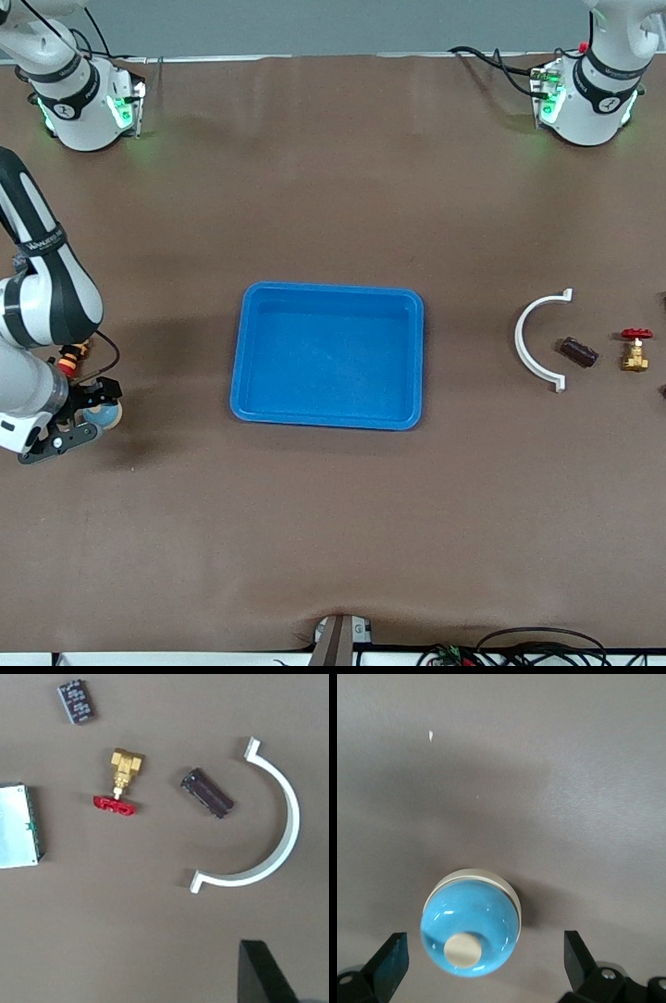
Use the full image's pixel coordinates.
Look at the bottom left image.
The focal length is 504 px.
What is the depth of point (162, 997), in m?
0.662
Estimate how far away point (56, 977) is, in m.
0.668
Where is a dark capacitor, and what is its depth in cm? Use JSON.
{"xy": [206, 795], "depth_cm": 58.6}
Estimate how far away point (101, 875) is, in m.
0.637
